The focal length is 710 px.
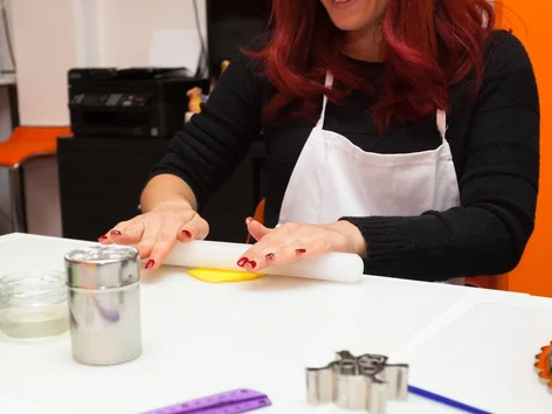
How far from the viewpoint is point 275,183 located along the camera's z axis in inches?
55.1

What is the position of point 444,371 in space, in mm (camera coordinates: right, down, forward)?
(149, 145, 632)

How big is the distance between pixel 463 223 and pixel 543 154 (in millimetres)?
1007

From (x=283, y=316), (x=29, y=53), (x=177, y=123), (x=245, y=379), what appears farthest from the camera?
(x=29, y=53)

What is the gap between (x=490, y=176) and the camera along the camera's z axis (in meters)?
1.17

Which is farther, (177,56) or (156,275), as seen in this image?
(177,56)

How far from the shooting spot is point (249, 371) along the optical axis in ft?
2.09

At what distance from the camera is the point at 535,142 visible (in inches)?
47.6

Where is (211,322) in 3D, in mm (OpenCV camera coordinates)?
(-70, 123, 762)

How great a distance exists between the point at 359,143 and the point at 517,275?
97 centimetres

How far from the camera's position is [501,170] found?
3.84ft

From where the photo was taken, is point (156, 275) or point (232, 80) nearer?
point (156, 275)

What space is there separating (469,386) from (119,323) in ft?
1.01

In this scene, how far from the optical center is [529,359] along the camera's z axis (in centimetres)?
66

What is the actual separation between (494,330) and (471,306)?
0.07 m

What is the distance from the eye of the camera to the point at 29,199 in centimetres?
357

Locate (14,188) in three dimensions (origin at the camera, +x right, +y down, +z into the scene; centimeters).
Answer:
(-112, -8, 304)

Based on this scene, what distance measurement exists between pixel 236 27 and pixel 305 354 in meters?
2.45

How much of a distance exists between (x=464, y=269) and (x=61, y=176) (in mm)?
2172

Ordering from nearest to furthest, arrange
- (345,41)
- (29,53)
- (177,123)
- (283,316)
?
(283,316), (345,41), (177,123), (29,53)

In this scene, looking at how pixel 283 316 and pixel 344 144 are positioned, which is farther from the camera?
pixel 344 144

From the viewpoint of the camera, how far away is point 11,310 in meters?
0.71

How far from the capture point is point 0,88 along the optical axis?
365cm
